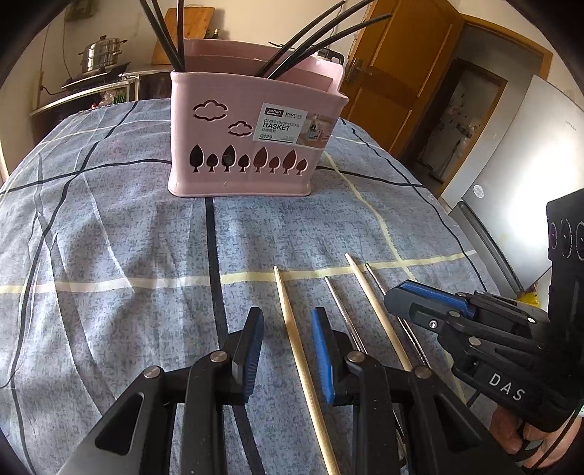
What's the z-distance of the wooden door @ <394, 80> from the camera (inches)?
About 40.7 in
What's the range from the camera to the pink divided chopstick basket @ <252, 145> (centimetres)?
About 16.9 cm
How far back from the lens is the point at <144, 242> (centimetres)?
About 13.5 cm
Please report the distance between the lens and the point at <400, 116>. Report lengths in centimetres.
About 129.0 cm
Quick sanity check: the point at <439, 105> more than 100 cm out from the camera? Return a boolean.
True
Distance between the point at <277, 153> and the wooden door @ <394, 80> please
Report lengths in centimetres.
About 155.1 cm
